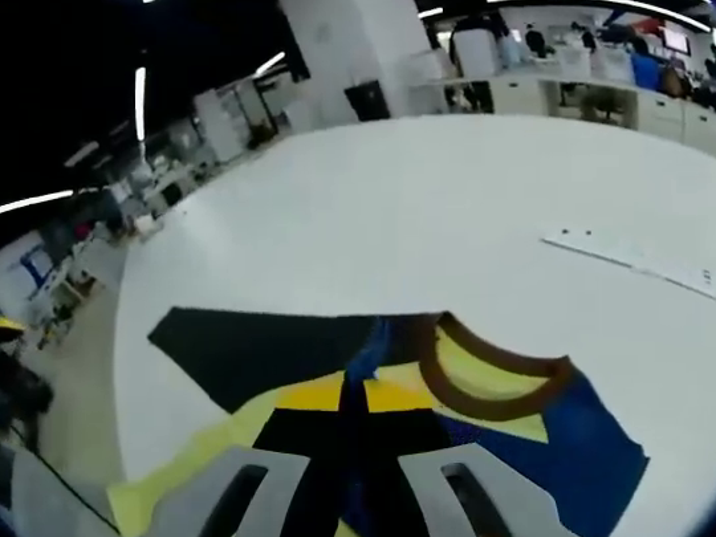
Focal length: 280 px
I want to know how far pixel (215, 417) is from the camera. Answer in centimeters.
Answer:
Pixel (215, 417) sits about 24.7 centimeters away.
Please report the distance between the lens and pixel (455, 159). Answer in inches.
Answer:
Approximately 21.3 inches.
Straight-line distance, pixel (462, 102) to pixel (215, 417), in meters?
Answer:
Straight line: 4.332 meters.
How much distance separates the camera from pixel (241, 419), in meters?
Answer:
Somewhere near 0.221 meters.
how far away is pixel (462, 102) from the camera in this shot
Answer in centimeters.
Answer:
It's 333.8 centimeters away.
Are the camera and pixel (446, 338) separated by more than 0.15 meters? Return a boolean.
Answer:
true
